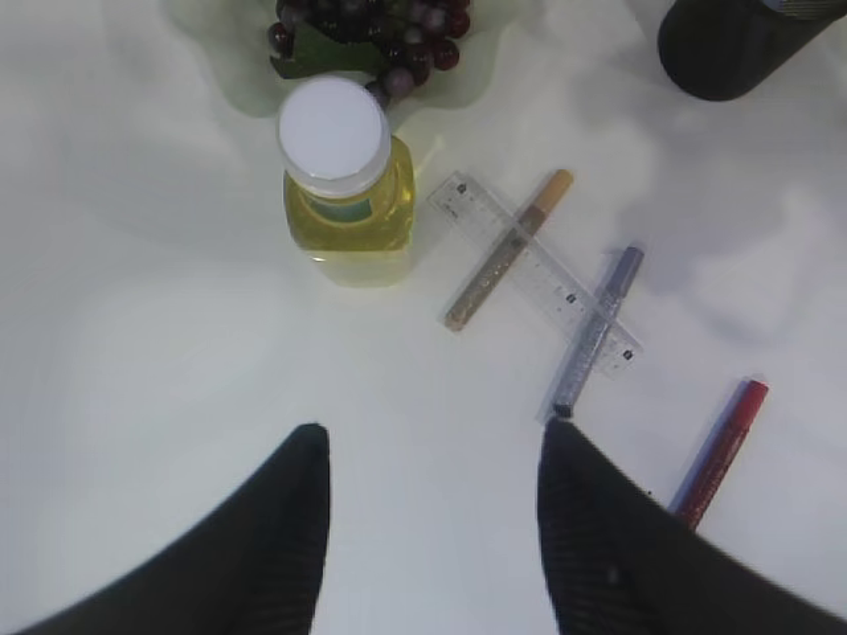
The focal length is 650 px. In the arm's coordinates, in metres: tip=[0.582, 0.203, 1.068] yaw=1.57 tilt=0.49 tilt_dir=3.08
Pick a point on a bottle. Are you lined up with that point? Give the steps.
Bottle: pixel (348, 171)
Going straight down, the gripper lands at: (414, 400)
Gap right in the image ≈ -0.026 m
Gap up in the image ≈ 0.088 m
Image right, in the arm's axes = (cos(yaw), sin(yaw)) = (cos(1.57), sin(1.57)) = (0.001, 1.000)
Image up, in the arm's axes = (-sin(yaw), cos(yaw)) = (-1.000, 0.001)
Move = gap right × image right + gap up × image up = -0.026 × (0.001, 1.000) + 0.088 × (-1.000, 0.001) = (-0.088, -0.026) m
Goal = tip + move = (0.582, 0.203) + (-0.088, -0.026) = (0.494, 0.177) m
Length of the move = √((-0.088)² + (-0.026)²) = 0.092 m
Lined up (within 0.02 m)? 0.092 ≥ 0.02, so no
